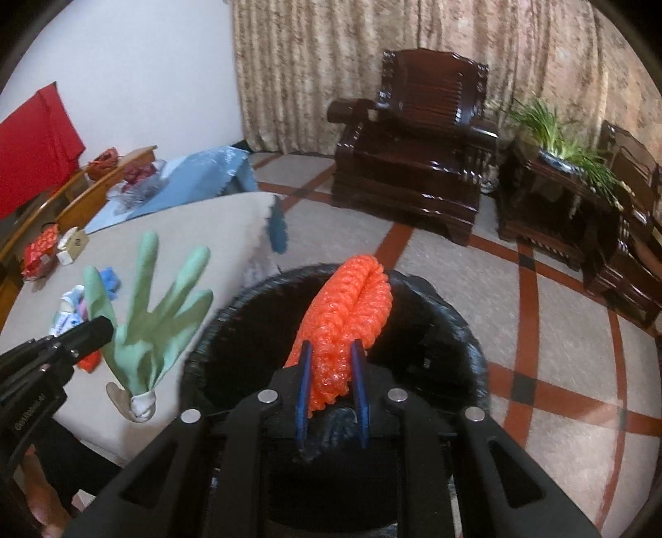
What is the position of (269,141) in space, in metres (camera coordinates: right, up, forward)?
(-0.627, 1.411, 2.238)

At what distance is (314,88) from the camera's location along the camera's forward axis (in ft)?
5.552

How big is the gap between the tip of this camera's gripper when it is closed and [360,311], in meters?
0.028

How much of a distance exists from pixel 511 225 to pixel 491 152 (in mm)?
490

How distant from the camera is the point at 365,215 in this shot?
1.365 meters

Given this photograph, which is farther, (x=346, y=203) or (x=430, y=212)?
(x=346, y=203)

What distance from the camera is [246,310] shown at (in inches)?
12.25

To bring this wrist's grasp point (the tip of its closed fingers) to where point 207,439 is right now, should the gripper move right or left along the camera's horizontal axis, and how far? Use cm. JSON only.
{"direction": "left", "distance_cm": 3.7}

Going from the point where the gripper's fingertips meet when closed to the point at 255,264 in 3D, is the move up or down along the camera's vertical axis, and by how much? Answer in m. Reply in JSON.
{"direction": "up", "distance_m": 0.071}

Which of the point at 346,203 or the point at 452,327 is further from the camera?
the point at 346,203

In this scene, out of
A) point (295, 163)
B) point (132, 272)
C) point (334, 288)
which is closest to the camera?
point (334, 288)

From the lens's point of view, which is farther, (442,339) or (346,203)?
(346,203)

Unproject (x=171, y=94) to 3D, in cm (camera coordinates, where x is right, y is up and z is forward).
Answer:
(-133.5, 156.4, 136.6)

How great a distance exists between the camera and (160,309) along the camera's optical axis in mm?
350

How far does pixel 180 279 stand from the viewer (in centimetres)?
39.3

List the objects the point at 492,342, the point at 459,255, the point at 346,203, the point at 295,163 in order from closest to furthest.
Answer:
the point at 492,342 < the point at 459,255 < the point at 346,203 < the point at 295,163

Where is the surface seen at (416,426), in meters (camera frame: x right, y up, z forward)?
(0.025, -0.041, 0.062)

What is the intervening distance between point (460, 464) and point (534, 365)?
1.005 metres

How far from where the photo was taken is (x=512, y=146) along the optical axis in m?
1.121

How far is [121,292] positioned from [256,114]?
2.420 meters

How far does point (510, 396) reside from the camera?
2.095 feet

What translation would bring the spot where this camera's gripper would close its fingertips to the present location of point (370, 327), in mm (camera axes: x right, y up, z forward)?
(20, 12, 6)

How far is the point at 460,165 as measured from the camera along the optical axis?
1.037 metres

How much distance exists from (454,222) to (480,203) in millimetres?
591

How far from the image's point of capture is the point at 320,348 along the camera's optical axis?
12.0 cm

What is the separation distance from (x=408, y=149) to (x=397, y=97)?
49.5cm

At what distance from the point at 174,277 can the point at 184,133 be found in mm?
2082
